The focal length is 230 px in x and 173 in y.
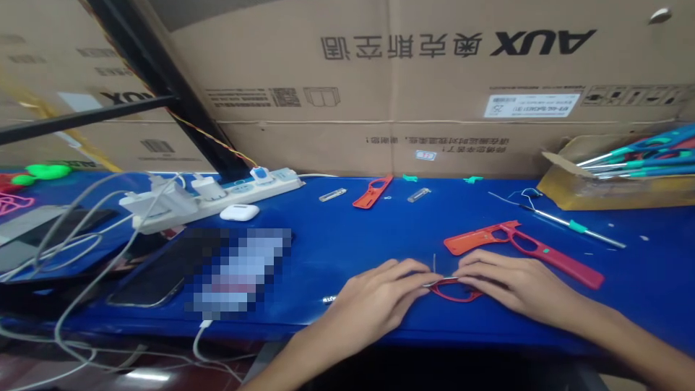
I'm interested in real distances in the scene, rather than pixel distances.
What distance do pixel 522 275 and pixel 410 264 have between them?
124 mm

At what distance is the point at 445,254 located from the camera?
32.5 centimetres

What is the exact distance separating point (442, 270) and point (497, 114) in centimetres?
36.2

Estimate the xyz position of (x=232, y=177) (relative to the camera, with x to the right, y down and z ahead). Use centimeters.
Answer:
(-26.8, -5.9, 63.6)

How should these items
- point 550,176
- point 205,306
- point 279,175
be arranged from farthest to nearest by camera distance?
1. point 279,175
2. point 550,176
3. point 205,306

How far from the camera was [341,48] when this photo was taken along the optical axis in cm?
35.6

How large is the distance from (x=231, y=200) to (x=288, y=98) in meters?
0.273

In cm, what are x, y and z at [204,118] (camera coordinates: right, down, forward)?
(-26.9, -20.0, 52.4)

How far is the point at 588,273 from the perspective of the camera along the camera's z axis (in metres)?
0.254

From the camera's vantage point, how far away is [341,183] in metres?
0.536

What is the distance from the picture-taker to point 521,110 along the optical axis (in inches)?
13.78

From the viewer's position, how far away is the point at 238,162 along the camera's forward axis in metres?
0.611

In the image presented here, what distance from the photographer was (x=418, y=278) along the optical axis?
25.6 centimetres

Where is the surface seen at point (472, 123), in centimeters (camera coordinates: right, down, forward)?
(23.3, -17.8, 39.1)

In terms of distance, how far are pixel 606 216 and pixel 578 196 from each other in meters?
0.082

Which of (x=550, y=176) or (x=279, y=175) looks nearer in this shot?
(x=550, y=176)

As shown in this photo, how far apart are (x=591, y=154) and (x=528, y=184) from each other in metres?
0.129

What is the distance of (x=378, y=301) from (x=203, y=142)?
1.789ft

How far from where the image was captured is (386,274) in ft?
0.880

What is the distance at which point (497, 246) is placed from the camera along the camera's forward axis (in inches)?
12.57

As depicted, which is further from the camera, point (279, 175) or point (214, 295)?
point (279, 175)

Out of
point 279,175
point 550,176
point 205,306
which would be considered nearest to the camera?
point 205,306
